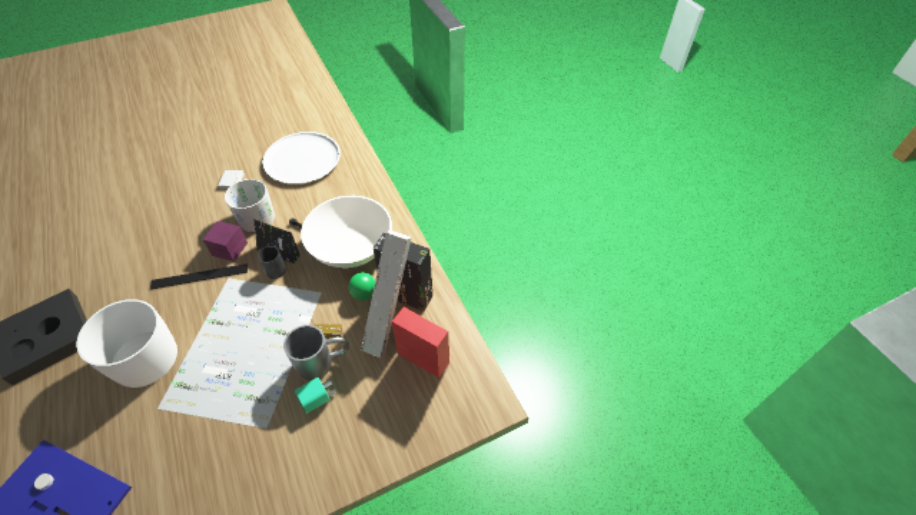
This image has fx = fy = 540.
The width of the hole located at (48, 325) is 1.7 in.
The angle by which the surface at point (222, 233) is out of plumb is 89°.
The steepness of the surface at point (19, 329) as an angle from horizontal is 0°.
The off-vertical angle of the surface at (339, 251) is 87°.
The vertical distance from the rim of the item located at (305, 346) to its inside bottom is 3.3 in.
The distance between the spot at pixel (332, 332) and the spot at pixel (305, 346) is 2.3 in.
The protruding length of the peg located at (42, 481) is 0.3 in.
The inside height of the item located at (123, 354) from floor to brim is 3.9 in.
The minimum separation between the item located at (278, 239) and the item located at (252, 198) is 1.3 in.
